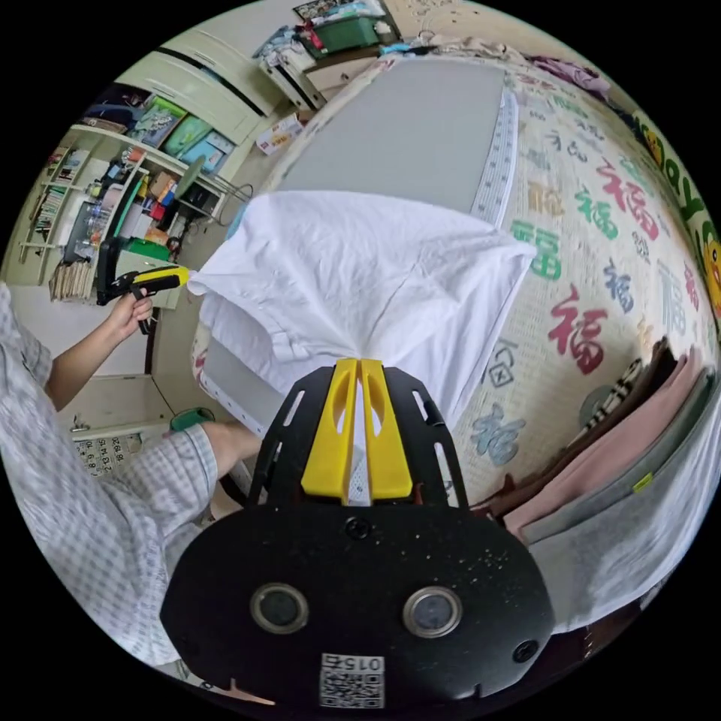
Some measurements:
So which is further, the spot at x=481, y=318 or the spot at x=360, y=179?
spot at x=360, y=179
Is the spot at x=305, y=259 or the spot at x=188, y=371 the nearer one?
spot at x=305, y=259
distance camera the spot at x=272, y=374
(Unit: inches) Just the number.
18.6
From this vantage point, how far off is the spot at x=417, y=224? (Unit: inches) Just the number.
14.1
